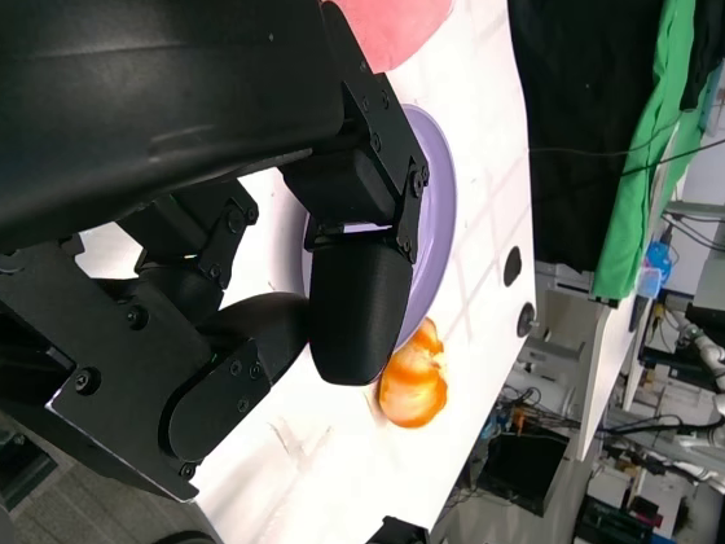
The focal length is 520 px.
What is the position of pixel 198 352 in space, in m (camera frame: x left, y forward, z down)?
(0.031, 0.098, 0.016)

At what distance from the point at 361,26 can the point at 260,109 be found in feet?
0.61

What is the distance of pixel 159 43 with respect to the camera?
6.2cm

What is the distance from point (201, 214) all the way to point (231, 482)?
27.1 centimetres

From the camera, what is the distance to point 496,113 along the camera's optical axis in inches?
21.94

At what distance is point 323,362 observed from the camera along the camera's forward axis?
0.13 m

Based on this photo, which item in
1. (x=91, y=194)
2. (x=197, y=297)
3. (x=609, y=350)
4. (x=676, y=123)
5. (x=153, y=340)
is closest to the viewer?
(x=91, y=194)

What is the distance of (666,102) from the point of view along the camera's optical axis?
2.932 feet

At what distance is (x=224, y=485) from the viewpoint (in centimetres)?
33.5

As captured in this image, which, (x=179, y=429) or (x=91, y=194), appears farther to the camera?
(x=179, y=429)

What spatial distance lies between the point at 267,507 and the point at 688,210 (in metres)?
1.60

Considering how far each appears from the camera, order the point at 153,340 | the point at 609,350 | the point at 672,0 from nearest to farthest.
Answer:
the point at 153,340 → the point at 672,0 → the point at 609,350

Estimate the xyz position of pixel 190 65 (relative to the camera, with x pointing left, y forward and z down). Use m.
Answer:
(0.022, 0.066, -0.027)

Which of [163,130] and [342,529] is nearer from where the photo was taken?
[163,130]

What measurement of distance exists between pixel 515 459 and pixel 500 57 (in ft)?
8.76

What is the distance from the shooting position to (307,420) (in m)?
0.40

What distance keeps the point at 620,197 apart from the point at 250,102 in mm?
1001

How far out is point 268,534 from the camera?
38.9 centimetres

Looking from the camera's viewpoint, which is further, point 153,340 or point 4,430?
point 4,430

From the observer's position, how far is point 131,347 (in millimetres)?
84

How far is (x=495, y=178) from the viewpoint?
596mm

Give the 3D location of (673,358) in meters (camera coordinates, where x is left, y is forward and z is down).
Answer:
(-1.788, 2.963, 0.495)

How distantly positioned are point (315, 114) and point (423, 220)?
15.06 inches
